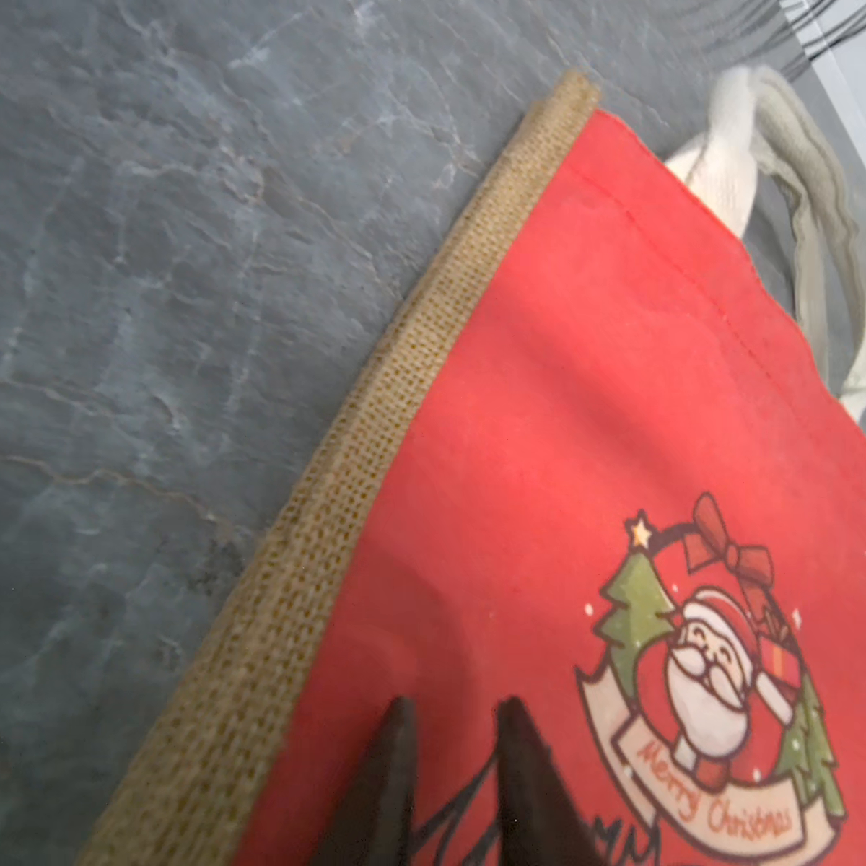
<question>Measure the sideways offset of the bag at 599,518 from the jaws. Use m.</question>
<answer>About 0.040 meters to the right, I think.</answer>
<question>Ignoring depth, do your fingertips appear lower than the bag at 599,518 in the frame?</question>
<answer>Yes.</answer>
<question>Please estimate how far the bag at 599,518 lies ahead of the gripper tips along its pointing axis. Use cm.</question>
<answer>Around 5.1 centimeters forward.</answer>
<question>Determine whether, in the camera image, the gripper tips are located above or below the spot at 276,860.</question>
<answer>The gripper tips appear above the spot at 276,860 in the camera image.</answer>
